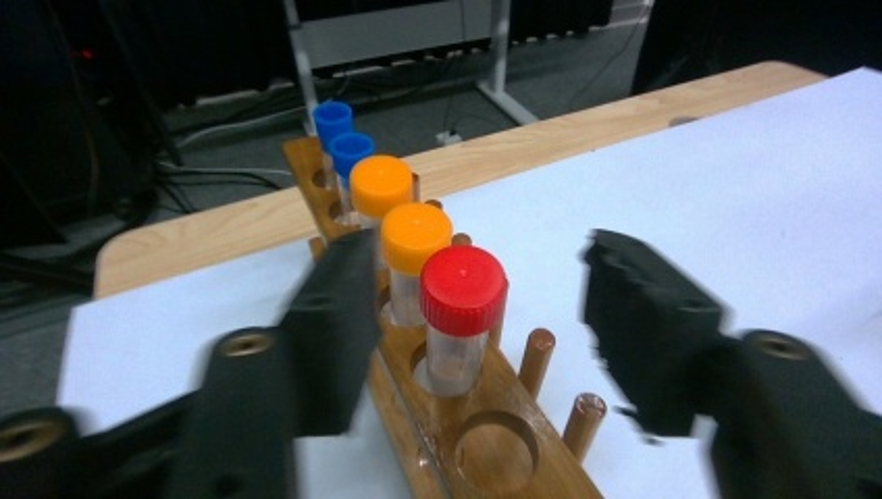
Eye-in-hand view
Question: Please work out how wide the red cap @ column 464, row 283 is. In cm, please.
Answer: roughly 2.1 cm

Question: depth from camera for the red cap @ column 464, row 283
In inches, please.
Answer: Its depth is about 4.3 in.

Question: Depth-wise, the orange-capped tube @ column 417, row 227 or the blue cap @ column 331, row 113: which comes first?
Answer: It's the orange-capped tube.

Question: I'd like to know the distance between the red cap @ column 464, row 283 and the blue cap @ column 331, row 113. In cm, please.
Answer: roughly 12.2 cm

